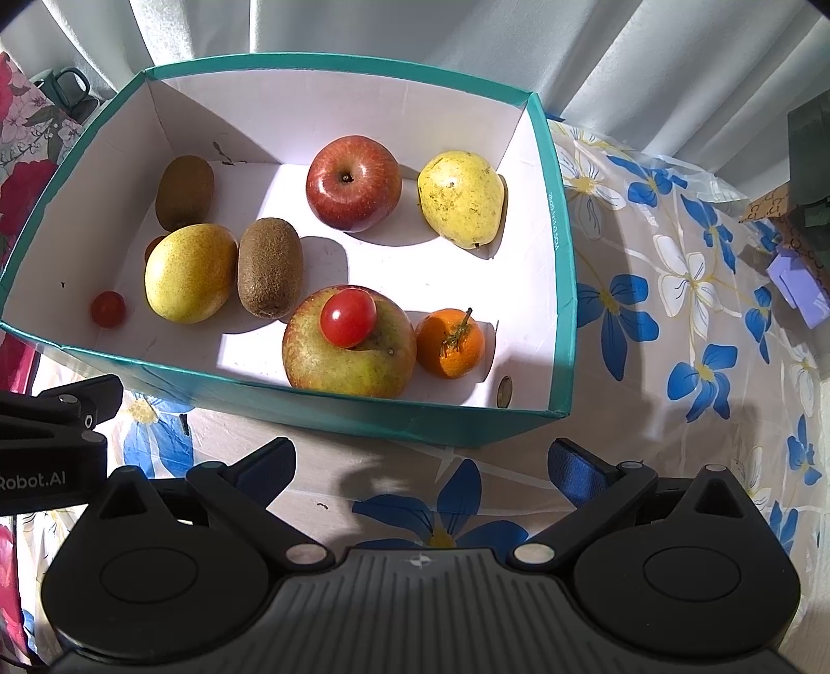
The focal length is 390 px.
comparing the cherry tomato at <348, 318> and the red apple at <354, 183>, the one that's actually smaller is the cherry tomato.
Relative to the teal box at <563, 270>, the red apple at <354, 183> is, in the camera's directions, 0.10 meters to the left, 0.07 meters up and 0.07 meters forward.
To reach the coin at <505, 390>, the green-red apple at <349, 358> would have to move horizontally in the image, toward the right.
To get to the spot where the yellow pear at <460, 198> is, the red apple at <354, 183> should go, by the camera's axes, 0.07 meters to the right, 0.01 meters down and 0.00 meters forward.
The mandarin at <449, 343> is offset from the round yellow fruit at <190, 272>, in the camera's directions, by 0.15 meters to the right, 0.04 meters down and 0.02 meters forward.
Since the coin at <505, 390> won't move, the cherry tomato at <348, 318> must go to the right in the image to meet it.
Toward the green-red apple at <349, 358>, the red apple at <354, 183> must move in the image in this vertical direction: down.
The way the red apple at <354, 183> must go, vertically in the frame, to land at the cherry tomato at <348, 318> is down.
